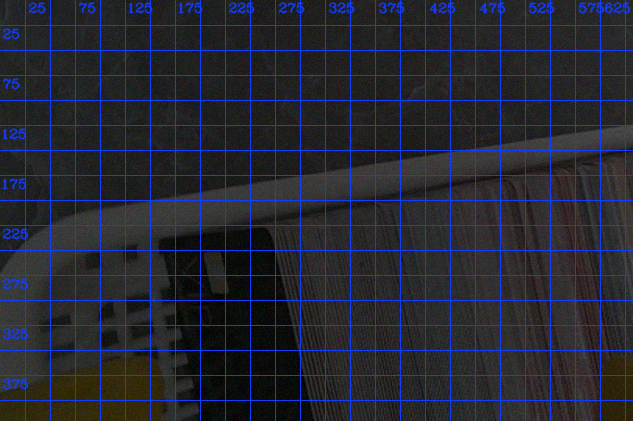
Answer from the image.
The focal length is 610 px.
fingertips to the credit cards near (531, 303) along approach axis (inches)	2.7
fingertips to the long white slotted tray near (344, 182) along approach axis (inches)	2.9
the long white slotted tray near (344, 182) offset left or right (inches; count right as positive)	-0.4
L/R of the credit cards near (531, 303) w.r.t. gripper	right
